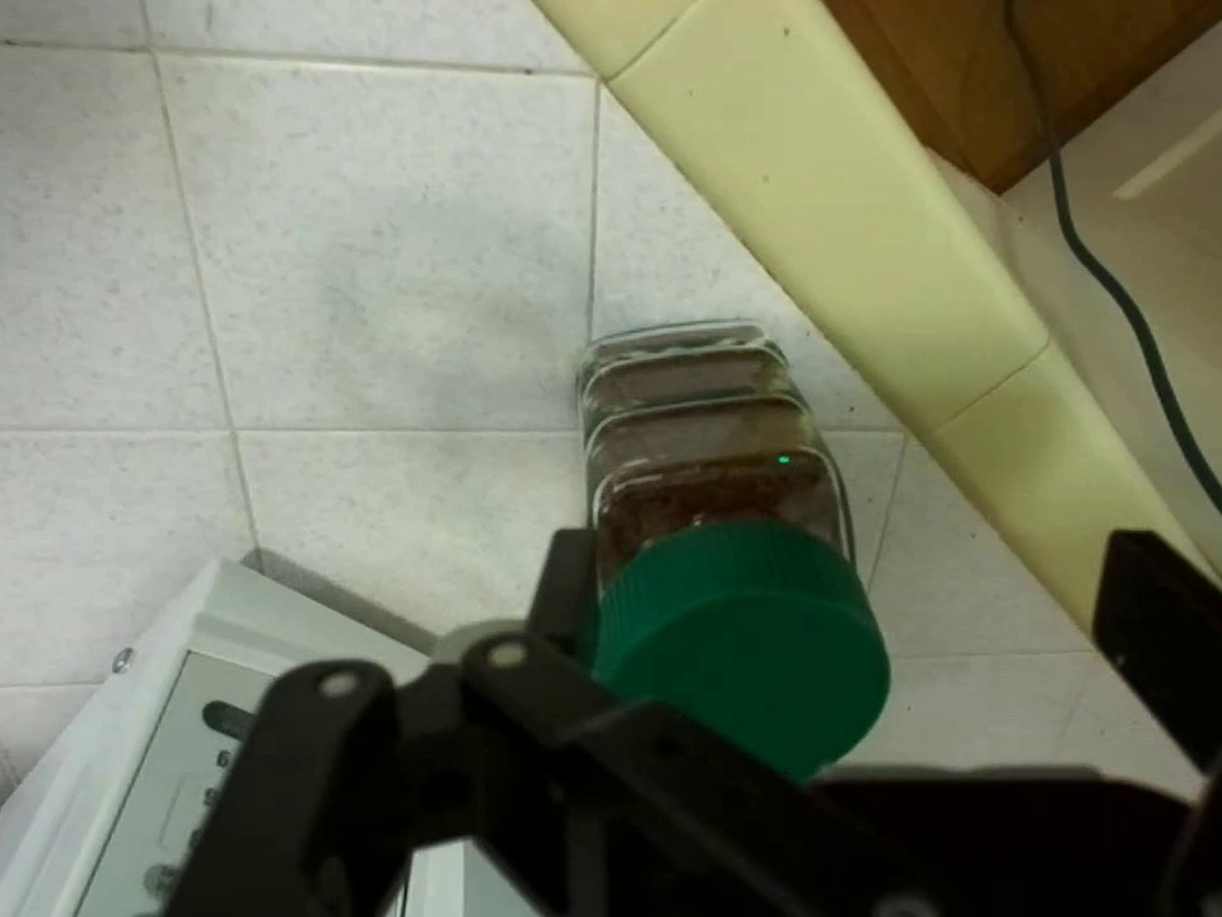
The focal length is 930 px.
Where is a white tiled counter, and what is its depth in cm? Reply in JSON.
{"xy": [395, 255], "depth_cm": 25.8}
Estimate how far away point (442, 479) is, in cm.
30.0
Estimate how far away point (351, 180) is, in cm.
24.6
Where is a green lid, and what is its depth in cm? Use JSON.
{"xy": [746, 651], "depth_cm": 19.7}
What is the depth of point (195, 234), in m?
0.249
